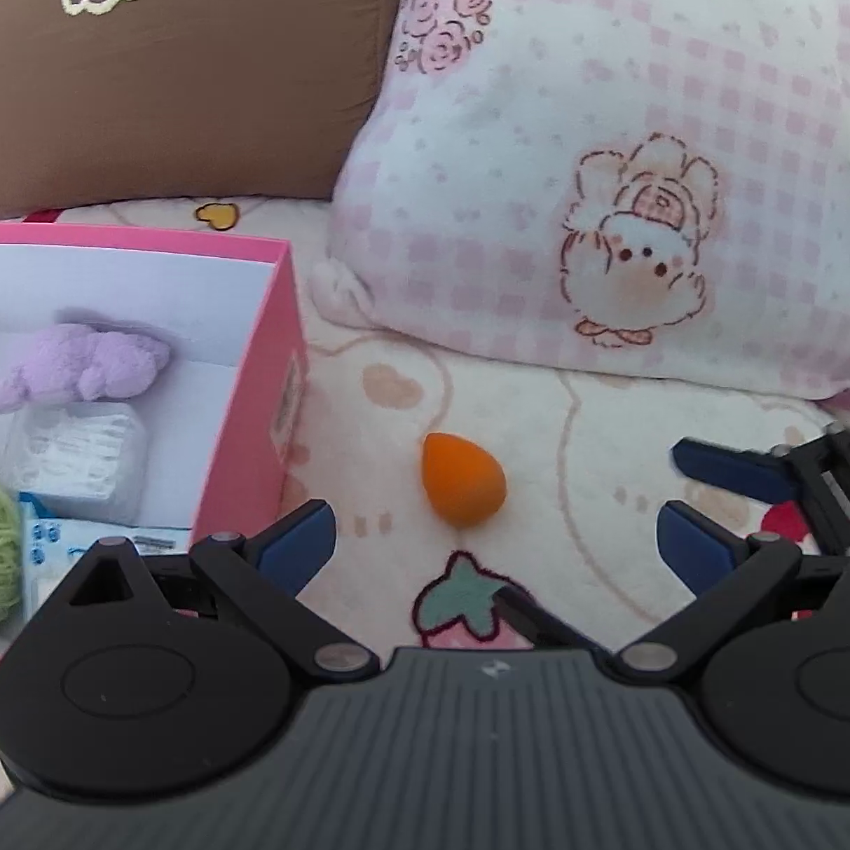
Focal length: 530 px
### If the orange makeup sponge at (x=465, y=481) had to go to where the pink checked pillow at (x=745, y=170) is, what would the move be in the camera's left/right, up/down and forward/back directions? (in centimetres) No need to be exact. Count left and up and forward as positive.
[-18, 19, 4]

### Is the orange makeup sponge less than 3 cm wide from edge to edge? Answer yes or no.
No

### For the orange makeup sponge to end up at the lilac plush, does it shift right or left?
left

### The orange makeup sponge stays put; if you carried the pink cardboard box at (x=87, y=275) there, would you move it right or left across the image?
right

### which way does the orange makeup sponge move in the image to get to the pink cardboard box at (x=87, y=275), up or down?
up

